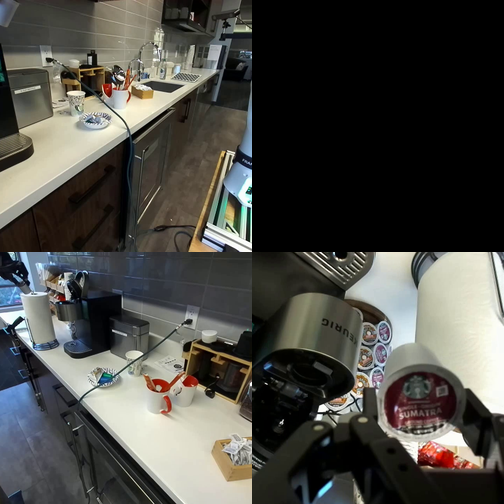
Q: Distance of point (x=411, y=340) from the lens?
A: roughly 75.9 cm
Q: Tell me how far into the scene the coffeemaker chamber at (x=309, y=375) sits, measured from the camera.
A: roughly 38.1 cm
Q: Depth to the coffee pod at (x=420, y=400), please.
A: roughly 15.8 cm
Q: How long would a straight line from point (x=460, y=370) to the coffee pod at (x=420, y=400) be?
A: roughly 21.2 cm
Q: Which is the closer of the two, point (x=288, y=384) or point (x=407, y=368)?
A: point (x=407, y=368)
